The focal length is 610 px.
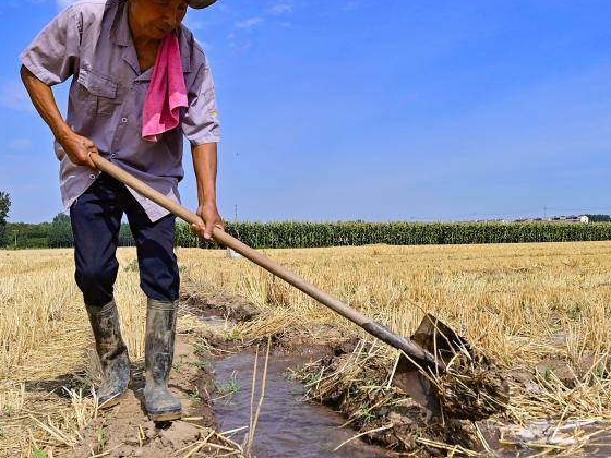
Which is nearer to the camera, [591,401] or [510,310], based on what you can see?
[591,401]

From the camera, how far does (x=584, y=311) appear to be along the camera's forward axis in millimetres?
6372

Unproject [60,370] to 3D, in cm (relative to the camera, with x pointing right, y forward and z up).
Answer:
(-173, 447, -102)

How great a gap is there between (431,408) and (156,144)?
81.2 inches

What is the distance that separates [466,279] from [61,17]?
8.33 metres

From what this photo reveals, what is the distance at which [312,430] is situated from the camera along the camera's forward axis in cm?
330

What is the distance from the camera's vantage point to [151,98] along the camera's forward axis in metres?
3.34

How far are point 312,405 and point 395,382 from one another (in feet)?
2.31

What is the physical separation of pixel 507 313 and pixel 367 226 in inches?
1653

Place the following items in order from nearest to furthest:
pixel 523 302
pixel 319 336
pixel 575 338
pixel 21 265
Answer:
pixel 575 338, pixel 319 336, pixel 523 302, pixel 21 265

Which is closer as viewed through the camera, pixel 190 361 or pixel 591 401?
pixel 591 401

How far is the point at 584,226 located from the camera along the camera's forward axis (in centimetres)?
5124

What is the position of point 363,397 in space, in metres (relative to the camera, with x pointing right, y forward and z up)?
(0.35, 3.51, -1.00)

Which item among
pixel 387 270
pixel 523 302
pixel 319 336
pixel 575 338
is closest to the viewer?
pixel 575 338

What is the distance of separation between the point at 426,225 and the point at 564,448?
47.6 meters

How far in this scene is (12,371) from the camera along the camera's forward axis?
14.4 feet

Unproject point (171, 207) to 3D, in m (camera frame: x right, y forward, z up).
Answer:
(-0.68, 3.27, 0.10)

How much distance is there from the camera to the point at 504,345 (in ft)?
13.9

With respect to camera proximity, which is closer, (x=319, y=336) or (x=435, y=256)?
(x=319, y=336)

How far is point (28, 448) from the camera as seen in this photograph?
270 cm

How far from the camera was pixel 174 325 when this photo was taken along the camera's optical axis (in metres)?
3.41

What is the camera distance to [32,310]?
23.8 feet

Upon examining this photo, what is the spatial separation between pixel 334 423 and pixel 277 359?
196cm
